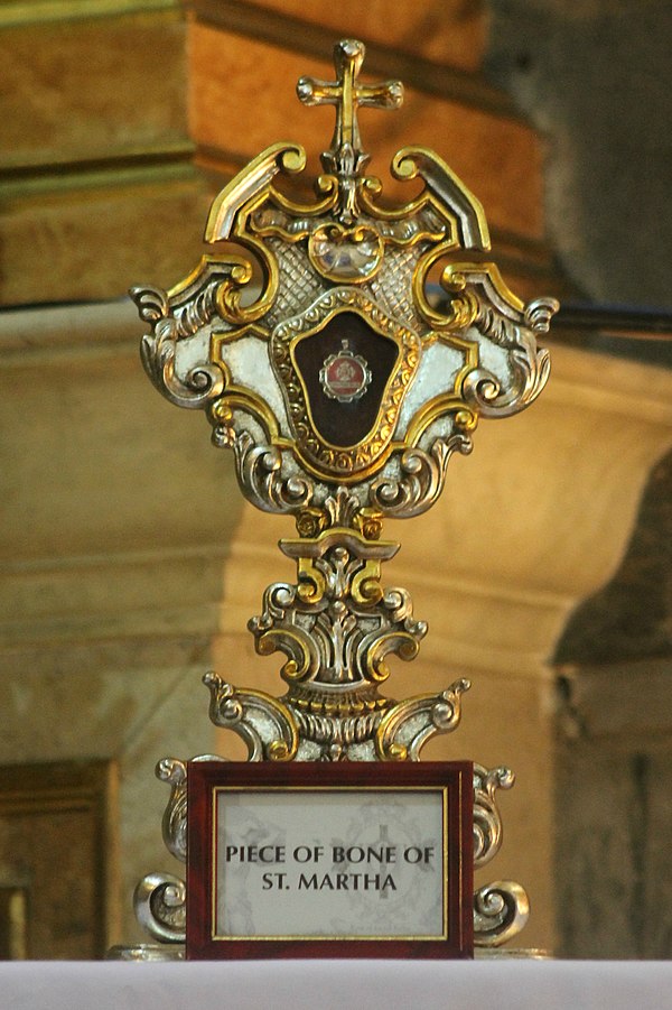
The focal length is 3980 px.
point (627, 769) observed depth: 349.6 centimetres.
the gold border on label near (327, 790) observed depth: 248.1 centimetres.
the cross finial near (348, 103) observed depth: 264.5 centimetres.
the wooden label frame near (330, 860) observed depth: 247.2 centimetres.
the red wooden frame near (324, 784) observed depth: 248.2 centimetres.
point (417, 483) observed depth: 259.6 centimetres.
